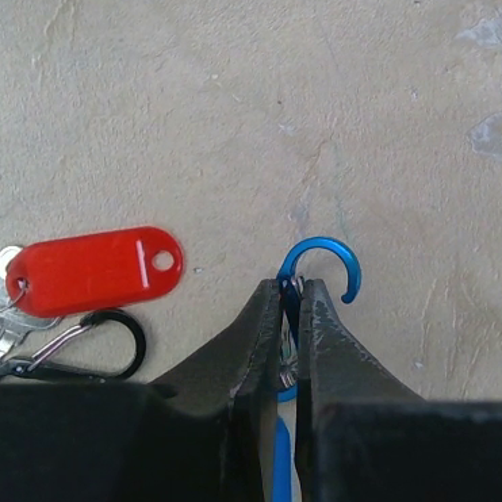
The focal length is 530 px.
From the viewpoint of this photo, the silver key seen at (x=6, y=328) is 6 inches away.
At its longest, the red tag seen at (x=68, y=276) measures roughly 2 inches.
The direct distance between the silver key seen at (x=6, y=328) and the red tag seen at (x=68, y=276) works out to 1 inch.
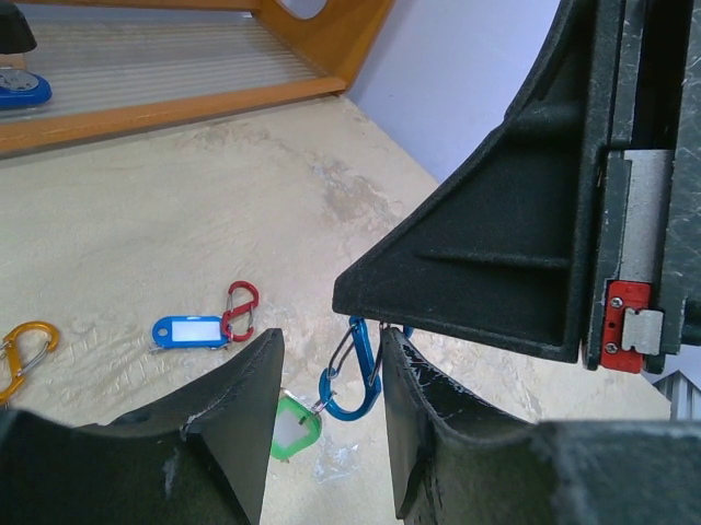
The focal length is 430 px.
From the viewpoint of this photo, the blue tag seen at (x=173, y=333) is 11 inches away.
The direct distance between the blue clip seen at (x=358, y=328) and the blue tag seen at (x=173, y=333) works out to 7 inches.
